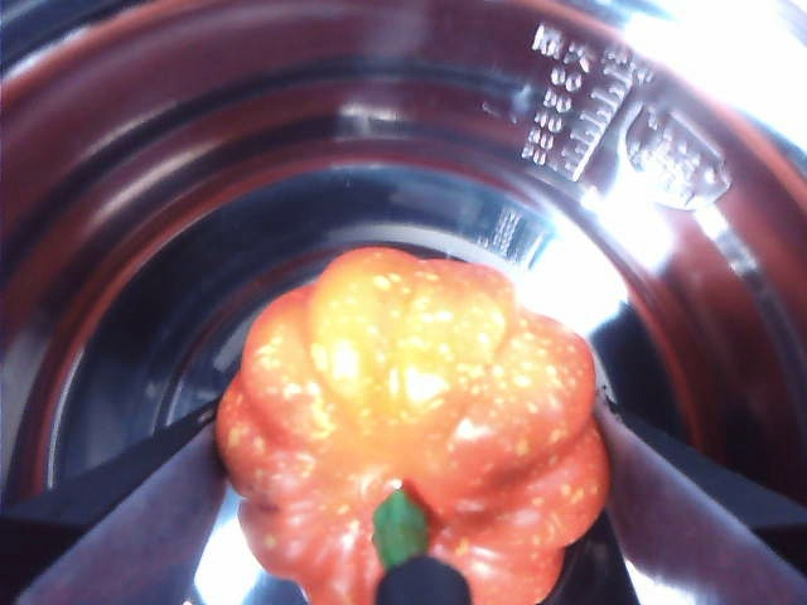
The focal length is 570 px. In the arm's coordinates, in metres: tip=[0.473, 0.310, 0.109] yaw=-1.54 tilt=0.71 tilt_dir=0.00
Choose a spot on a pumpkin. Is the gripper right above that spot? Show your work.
Pumpkin: at (411, 427)
Spot straight below the gripper: (413, 410)
Error right in the image ≈ -0.002 m
Error up in the image ≈ -0.008 m
Image right, in the arm's axes = (cos(yaw), sin(yaw)) = (cos(-1.54), sin(-1.54)) = (0.031, -1.000)
Image up, in the arm's axes = (-sin(yaw), cos(yaw)) = (1.000, 0.031)
Move = error right · image right + error up · image up = -0.002 · (0.031, -1.000) + (-0.008) · (1.000, 0.031) = (-0.008, 0.002) m
New position = tip + move = (0.473, 0.310) + (-0.008, 0.002) = (0.465, 0.312) m
Length of the move = √((-0.008)² + 0.002²) = 0.008 m
Lined up (within 0.02 m)? 0.008 < 0.02, so yes
